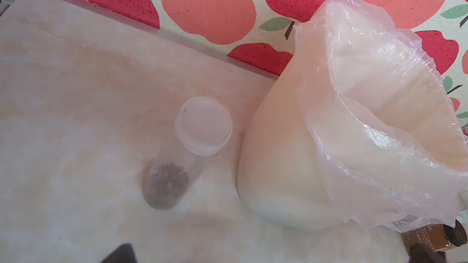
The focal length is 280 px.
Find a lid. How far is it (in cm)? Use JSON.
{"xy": [202, 124], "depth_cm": 26.9}
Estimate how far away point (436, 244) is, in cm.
50.5
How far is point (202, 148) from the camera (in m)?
0.257
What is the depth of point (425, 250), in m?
0.087
